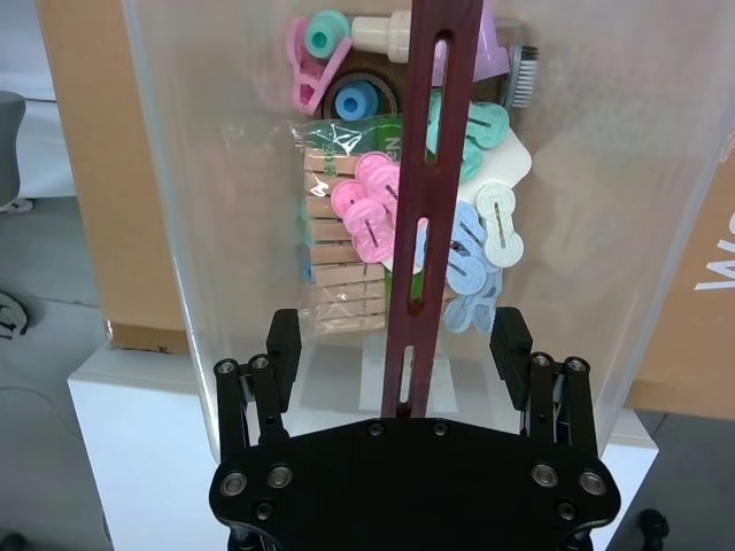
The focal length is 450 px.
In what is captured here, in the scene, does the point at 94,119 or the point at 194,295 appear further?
the point at 94,119

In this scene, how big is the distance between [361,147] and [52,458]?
52.09 inches

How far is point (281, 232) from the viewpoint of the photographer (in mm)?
339

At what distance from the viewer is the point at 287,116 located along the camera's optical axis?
0.982 ft

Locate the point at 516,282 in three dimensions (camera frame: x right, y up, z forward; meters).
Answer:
(0.118, -0.006, 0.354)

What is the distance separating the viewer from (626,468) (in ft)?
1.27

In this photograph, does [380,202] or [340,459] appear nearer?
[340,459]

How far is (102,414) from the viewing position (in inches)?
15.63

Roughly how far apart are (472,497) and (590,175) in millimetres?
266

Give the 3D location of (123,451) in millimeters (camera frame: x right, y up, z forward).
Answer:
(-226, -164, 417)

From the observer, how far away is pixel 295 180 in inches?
12.51

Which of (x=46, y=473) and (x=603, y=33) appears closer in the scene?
(x=603, y=33)

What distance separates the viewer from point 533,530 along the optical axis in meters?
0.10

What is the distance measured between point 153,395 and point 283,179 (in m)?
0.22

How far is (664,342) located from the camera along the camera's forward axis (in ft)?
1.20

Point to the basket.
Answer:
[208, 172]

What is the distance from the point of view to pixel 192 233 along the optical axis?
200mm

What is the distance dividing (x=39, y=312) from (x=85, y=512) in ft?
2.35

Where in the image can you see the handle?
[431, 172]
